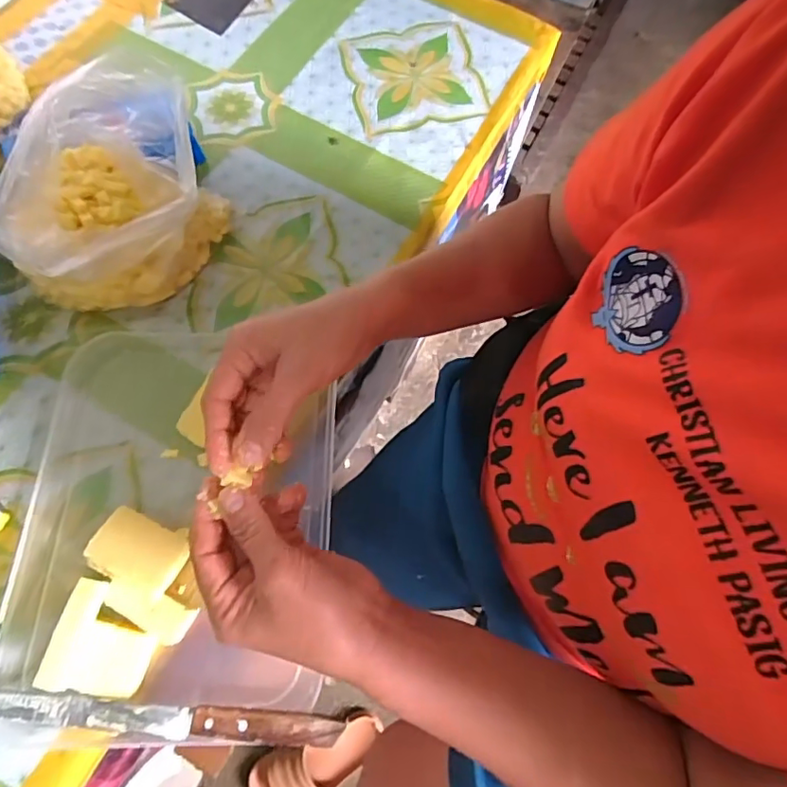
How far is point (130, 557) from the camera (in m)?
0.399
